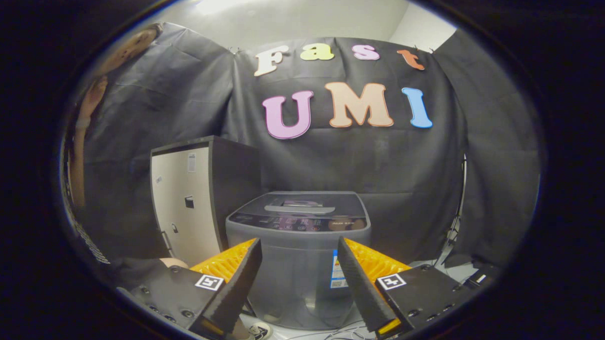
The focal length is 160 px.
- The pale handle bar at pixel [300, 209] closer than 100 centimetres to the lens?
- Yes
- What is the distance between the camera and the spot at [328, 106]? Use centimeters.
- 76.4 centimetres
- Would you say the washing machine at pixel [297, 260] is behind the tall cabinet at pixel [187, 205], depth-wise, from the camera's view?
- No
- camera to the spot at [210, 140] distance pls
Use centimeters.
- 36.7 centimetres
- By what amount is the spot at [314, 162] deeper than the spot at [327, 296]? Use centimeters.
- 47.5 centimetres
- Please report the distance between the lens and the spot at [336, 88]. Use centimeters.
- 73.0 centimetres
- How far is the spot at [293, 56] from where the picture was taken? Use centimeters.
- 82.7 centimetres
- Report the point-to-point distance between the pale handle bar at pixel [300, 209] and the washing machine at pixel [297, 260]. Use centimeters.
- 17.6 centimetres
